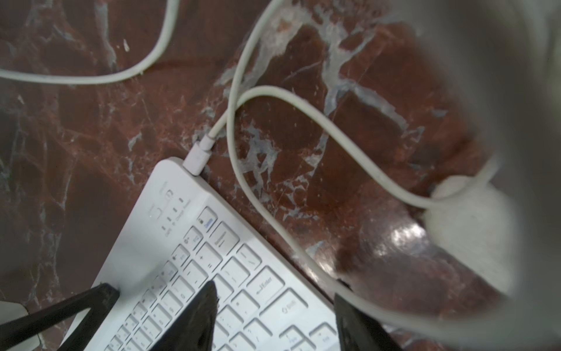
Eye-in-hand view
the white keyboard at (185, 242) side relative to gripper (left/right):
Left.
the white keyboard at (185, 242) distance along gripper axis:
3.0 cm.
